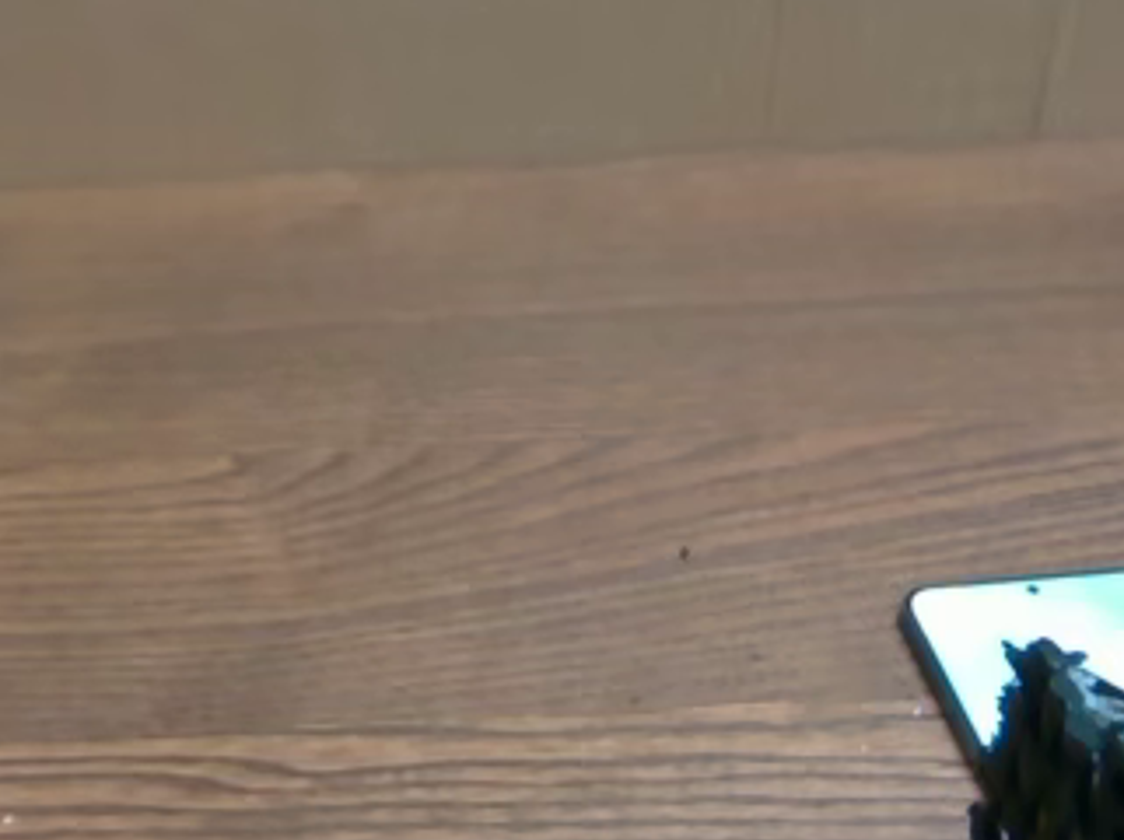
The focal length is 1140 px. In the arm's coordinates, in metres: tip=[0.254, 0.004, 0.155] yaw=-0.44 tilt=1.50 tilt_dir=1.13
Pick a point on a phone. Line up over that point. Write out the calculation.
Phone: at (1111, 617)
Spot straight below the gripper: below the image
Offset right in the image ≈ 0.171 m
Offset up in the image ≈ 0.160 m
Image right, in the arm's axes = (cos(yaw), sin(yaw)) = (cos(-0.44), sin(-0.44)) = (0.905, -0.426)
Image up, in the arm's axes = (-sin(yaw), cos(yaw)) = (0.426, 0.905)
Move = offset right * image right + offset up * image up = 0.171 * (0.905, -0.426) + 0.160 * (0.426, 0.905) = (0.223, 0.072) m
Goal = tip + move = (0.254, 0.004) + (0.223, 0.072) = (0.477, 0.076) m
Distance to move = sqrt(0.223^2 + 0.072^2) = 0.234 m
Lined up to begin with (within 0.02 m)? 0.234 >= 0.02, so no
